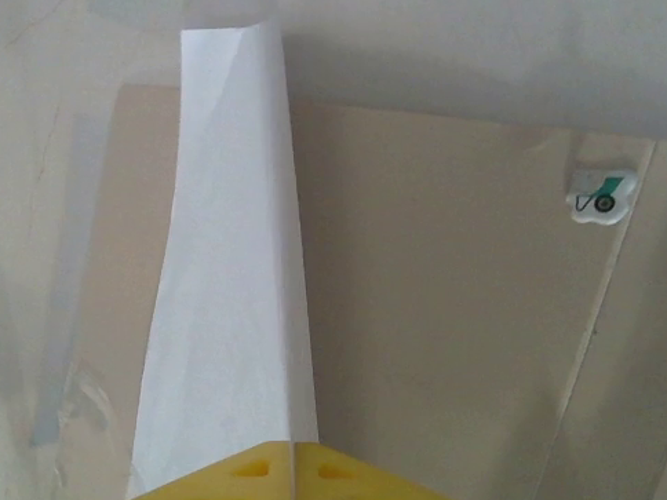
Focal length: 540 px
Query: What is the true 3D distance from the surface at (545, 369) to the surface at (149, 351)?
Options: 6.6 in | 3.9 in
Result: 6.6 in
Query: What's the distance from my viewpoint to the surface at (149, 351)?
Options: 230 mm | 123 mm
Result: 230 mm
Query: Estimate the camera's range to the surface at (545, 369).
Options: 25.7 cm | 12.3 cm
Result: 12.3 cm
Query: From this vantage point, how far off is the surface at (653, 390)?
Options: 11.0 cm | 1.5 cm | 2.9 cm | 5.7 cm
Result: 11.0 cm
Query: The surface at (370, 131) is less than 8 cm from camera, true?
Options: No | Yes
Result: No
